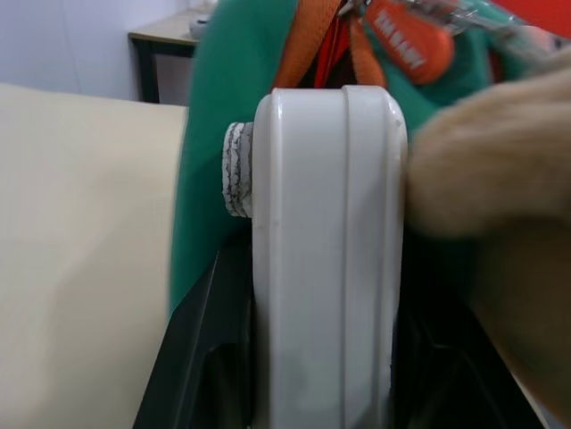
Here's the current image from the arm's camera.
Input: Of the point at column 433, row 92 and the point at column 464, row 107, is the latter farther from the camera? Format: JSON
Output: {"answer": false}
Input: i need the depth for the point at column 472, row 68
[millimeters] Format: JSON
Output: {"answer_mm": 83}
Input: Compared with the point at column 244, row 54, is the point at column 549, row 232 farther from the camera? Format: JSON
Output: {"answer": false}
